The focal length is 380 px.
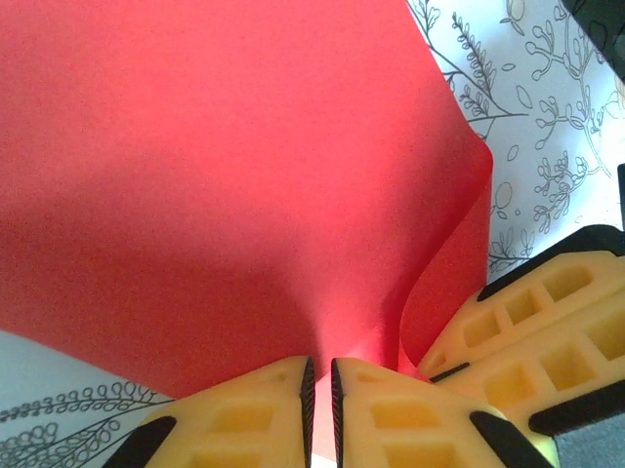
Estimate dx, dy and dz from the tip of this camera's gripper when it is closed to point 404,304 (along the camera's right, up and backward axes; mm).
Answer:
(23, 15, -11)

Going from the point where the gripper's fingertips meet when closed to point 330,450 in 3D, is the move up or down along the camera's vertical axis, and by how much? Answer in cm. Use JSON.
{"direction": "down", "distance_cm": 2.5}

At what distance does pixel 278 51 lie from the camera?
73 millimetres

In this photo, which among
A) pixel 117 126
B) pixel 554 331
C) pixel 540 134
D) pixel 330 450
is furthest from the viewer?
pixel 540 134

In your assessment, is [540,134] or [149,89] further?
[540,134]

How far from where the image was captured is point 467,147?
0.356ft

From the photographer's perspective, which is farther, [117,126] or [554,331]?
[554,331]

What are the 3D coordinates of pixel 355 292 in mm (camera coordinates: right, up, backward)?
(10, -15, -96)

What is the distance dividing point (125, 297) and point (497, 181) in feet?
0.362

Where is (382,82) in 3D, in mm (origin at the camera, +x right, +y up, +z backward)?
(15, 35, -88)

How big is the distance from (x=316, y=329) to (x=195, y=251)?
0.118 feet

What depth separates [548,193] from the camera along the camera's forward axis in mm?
140

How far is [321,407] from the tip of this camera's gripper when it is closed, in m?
0.011

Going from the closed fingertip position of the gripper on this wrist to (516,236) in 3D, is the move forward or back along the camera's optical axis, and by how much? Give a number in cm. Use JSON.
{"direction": "forward", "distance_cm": 4.0}

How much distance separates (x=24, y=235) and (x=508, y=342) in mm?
101

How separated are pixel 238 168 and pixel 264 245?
0.056 ft

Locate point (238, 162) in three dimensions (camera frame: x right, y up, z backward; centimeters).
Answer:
(-1.5, 1.4, -7.4)

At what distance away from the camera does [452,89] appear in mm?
101

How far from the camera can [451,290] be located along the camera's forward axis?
0.111 m

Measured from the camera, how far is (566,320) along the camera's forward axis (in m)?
0.083

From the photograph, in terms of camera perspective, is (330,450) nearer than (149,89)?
No

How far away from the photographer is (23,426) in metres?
0.064

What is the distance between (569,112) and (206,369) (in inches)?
5.78

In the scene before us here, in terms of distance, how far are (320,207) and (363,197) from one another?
0.012 metres

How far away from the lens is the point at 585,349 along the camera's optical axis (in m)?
0.075

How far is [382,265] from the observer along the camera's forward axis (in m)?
0.100

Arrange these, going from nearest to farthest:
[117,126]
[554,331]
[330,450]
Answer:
[117,126], [554,331], [330,450]
